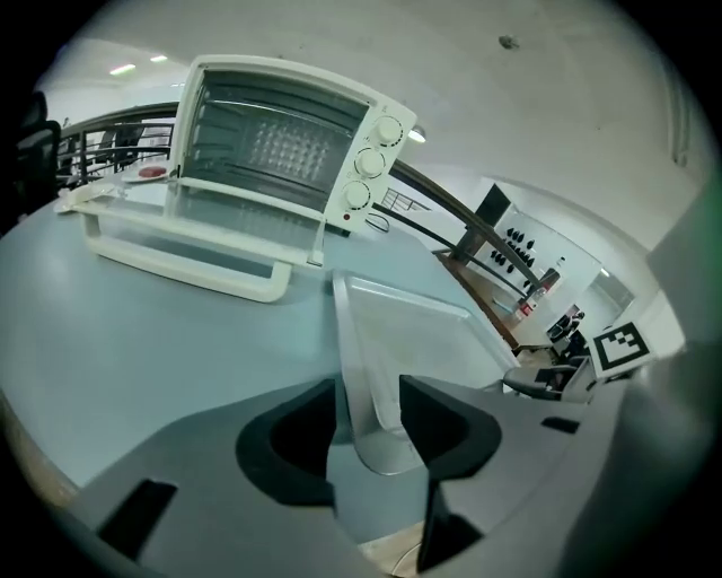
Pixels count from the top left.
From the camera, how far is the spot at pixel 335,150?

I'd estimate 39.0 centimeters.

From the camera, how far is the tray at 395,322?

I'd estimate 20.9 centimeters.

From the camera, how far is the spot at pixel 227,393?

I'd estimate 8.0 centimeters.

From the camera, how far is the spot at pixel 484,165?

I'd estimate 237.7 centimeters.

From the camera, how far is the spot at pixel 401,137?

I'd estimate 22.0 centimeters.

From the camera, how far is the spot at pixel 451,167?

I'd estimate 311.5 centimeters.

